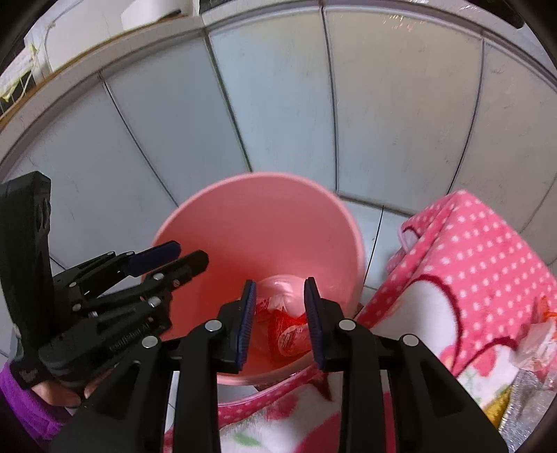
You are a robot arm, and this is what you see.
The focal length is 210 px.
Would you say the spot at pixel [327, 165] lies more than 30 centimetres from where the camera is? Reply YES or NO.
YES
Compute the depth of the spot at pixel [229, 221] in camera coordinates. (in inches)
Roughly 11.2 inches.
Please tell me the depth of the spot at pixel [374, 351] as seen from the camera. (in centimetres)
That's 6.1 centimetres.
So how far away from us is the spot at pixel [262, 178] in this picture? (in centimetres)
I'd estimate 24.9 centimetres.
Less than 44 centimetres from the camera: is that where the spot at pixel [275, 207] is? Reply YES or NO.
YES
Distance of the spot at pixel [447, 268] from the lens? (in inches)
The camera is 5.5 inches from the spot at pixel [447, 268].
